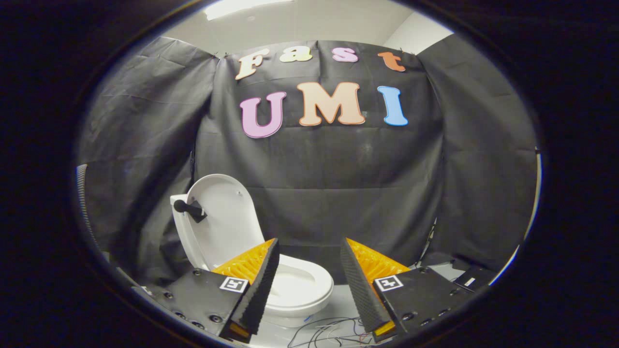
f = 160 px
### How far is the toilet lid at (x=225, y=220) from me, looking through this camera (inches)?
Roughly 22.2 in.

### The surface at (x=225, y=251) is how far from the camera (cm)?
51.0 cm or so.

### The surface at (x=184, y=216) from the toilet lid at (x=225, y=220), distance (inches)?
Looks like 7.6 in.

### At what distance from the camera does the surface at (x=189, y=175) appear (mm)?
About 787 mm from the camera.

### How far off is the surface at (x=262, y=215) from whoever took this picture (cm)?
Roughly 86.0 cm.

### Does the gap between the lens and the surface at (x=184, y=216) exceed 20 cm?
Yes

